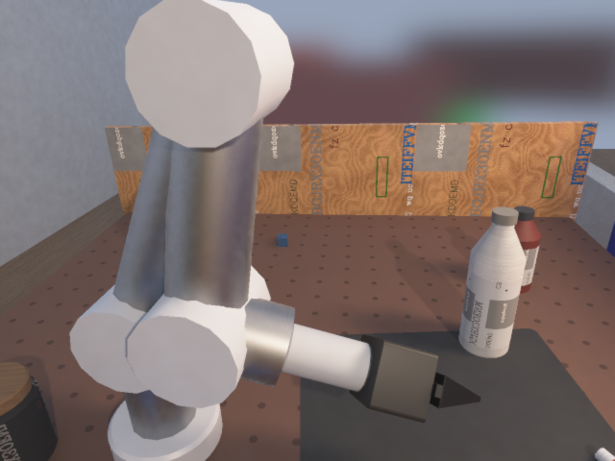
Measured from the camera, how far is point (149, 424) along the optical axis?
445mm

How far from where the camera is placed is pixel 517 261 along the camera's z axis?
0.54 meters

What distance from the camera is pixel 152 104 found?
28.8 centimetres

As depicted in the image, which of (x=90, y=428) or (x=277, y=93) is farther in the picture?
(x=90, y=428)

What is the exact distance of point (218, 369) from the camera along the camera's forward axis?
0.33m

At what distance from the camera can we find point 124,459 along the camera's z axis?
439mm

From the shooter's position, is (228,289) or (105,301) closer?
(228,289)

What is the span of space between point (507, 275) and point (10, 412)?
55.7cm

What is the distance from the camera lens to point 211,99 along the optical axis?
28.0 centimetres

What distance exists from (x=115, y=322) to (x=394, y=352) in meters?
0.23

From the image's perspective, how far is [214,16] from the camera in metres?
0.26

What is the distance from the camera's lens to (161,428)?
0.45 meters

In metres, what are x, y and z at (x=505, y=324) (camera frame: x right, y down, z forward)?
(0.258, 0.122, 0.578)

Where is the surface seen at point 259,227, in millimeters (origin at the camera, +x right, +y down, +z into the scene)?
(-109, -8, 1017)

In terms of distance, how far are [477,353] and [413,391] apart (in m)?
0.29

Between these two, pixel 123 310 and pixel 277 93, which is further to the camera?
pixel 123 310

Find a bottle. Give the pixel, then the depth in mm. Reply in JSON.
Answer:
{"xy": [493, 287], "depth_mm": 556}

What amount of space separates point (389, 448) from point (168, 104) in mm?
409
